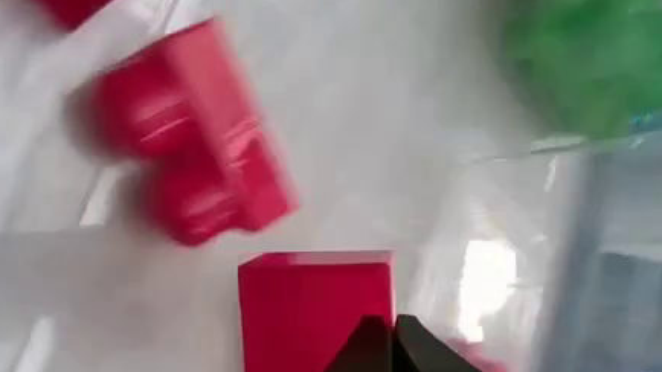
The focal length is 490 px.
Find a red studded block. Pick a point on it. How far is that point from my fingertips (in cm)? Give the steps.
Where the fingertips would meet: at (381, 343), depth ~ 10.9 cm
Red studded block: at (177, 116), depth ~ 14.6 cm
Forward = object depth - fingertip depth = 14.6 - 10.9 = 3.7 cm
Right of the fingertips ~ -5.7 cm
Down from the fingertips ~ -6.1 cm
Distance = sqrt(forward**2 + right**2 + down**2) = sqrt(3.7**2 + (-5.7)**2 + (-6.1)**2) = 9.1 cm
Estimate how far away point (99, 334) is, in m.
0.164
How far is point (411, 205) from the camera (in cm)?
28.4
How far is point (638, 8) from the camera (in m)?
0.274
